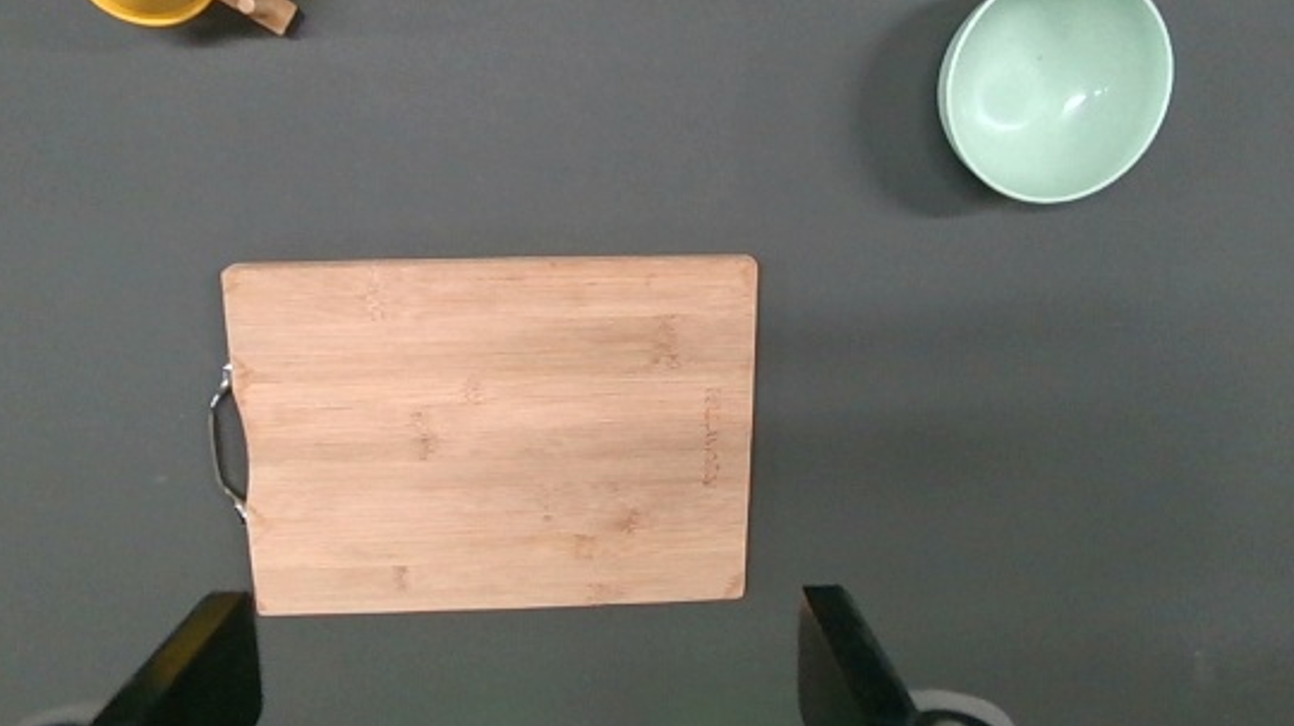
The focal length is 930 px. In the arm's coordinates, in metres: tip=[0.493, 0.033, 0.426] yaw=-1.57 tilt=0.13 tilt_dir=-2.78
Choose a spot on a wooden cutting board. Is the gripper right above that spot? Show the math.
Wooden cutting board: pixel (482, 432)
Spot straight below the gripper: (541, 255)
Error right in the image ~ -0.042 m
Error up in the image ~ -0.115 m
Image right, in the arm's axes = (cos(yaw), sin(yaw)) = (cos(-1.57), sin(-1.57)) = (0.001, -1.000)
Image up, in the arm's axes = (-sin(yaw), cos(yaw)) = (1.000, 0.001)
Move = error right * image right + error up * image up = -0.042 * (0.001, -1.000) + (-0.115) * (1.000, 0.001) = (-0.115, 0.042) m
Goal = tip + move = (0.493, 0.033) + (-0.115, 0.042) = (0.378, 0.075) m
Length of the move = sqrt((-0.115)**2 + 0.042**2) = 0.122 m
Lined up (within 0.02 m)? 0.122 >= 0.02, so no
